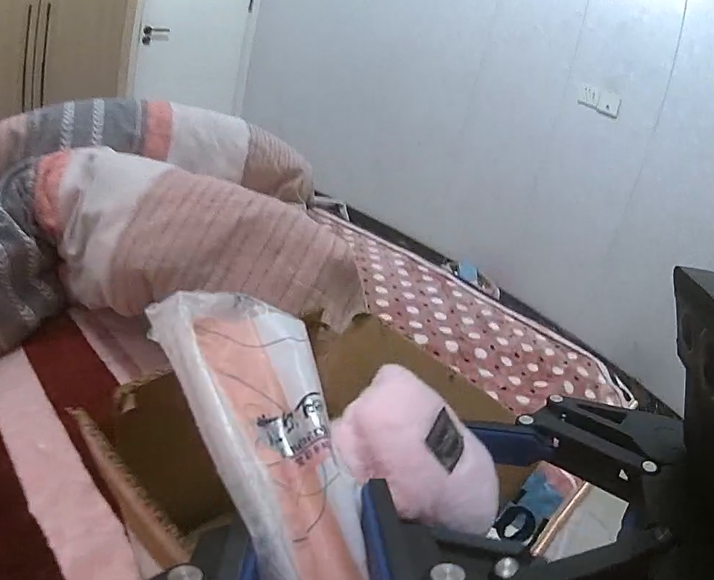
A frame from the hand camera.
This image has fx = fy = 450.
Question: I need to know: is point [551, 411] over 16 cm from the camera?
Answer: Yes

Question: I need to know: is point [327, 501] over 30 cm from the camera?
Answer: No

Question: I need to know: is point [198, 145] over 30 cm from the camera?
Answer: Yes

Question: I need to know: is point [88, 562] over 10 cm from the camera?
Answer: Yes

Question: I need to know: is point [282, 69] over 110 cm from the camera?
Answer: Yes

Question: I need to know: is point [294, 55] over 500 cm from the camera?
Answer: No

